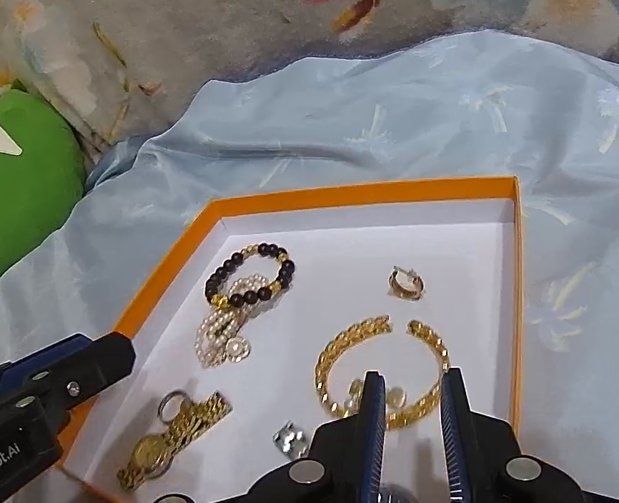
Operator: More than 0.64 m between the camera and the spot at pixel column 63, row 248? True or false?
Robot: False
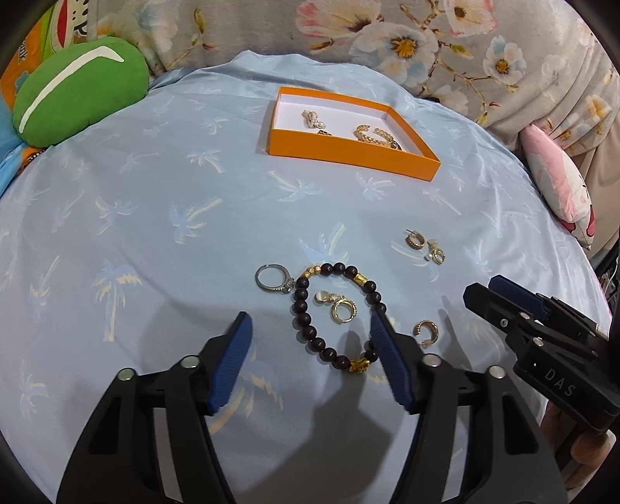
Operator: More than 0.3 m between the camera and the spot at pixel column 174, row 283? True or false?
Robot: False
